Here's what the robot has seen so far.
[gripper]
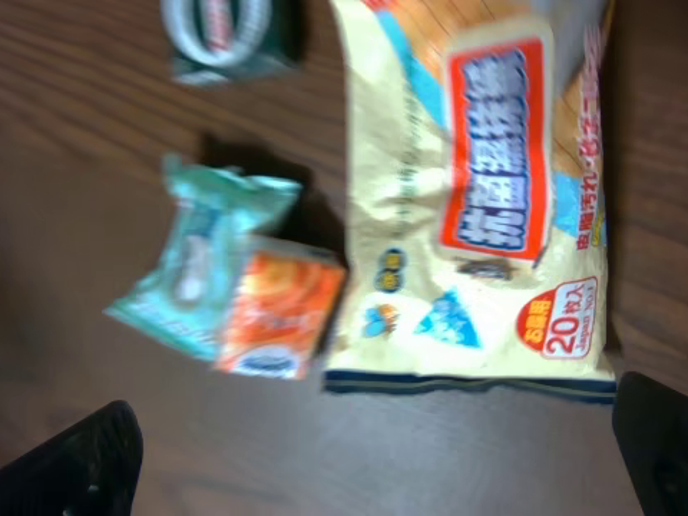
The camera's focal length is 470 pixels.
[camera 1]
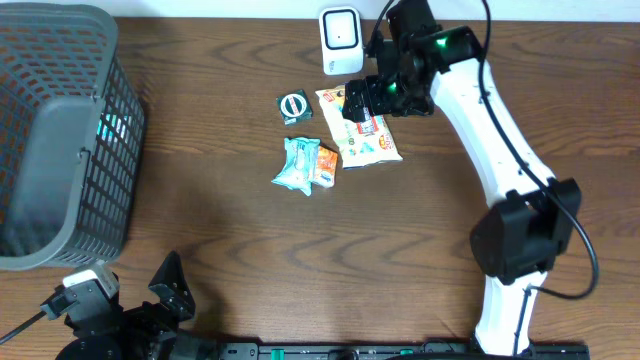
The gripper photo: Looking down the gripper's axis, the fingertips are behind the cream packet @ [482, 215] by 4.4 inches.
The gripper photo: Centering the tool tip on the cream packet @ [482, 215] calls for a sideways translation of 2.0 inches to the right.
